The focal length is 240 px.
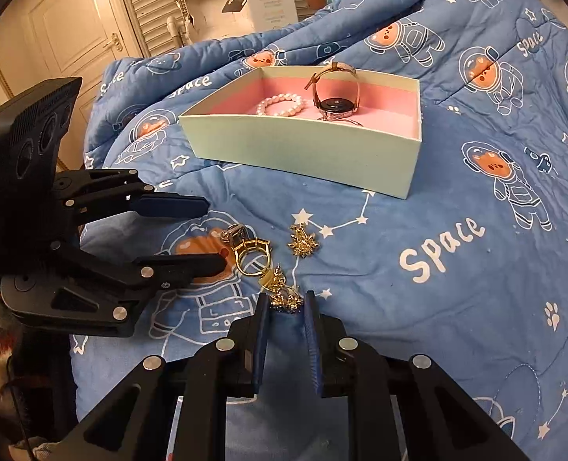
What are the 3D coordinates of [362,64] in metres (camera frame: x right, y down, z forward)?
(0.112, -0.242, 0.275)

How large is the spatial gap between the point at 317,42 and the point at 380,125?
0.192 m

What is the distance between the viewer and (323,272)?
0.131 m

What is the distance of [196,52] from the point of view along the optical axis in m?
0.285

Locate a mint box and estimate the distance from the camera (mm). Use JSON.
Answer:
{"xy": [299, 148], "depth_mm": 162}

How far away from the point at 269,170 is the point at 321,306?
118 millimetres

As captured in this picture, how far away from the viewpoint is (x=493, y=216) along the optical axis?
0.128m

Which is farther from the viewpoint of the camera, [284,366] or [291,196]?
[291,196]

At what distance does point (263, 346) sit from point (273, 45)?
0.397 metres

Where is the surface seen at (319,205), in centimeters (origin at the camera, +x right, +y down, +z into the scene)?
(2.4, -1.7, 16.2)

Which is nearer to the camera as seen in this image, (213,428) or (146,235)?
(213,428)

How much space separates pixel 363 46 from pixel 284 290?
344mm

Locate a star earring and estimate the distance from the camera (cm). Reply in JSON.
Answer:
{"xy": [302, 241], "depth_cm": 14.4}

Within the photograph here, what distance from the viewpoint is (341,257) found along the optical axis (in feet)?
0.443

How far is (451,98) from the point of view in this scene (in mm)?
228

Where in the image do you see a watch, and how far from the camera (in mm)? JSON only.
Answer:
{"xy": [337, 93], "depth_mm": 249}

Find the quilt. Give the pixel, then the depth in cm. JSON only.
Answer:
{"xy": [465, 247], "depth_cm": 12.0}

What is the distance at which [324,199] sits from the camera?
0.539 feet

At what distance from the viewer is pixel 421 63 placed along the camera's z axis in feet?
0.747

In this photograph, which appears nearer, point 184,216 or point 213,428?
point 213,428

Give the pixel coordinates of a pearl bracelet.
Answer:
(282, 103)

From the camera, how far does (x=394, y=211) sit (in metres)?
0.148
